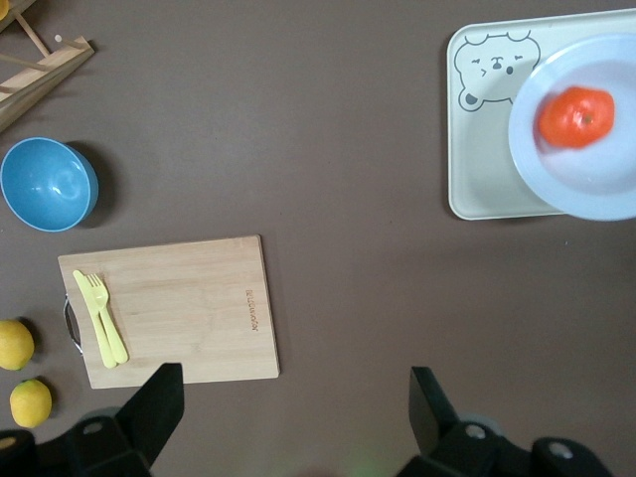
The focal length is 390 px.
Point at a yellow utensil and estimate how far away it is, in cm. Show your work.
Position in the image: (109, 362)
Endpoints: (79, 271), (112, 367)
Size in the image = √((112 - 79)² + (367 - 271)²) = 102 px
Actual size ≈ 16.8 cm
Distance = focal length × actual size / size in the image = 390 × 16.8 / 102 = 64.2 cm
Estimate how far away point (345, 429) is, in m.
0.66
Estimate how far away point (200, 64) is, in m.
0.55
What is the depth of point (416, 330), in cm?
61.5
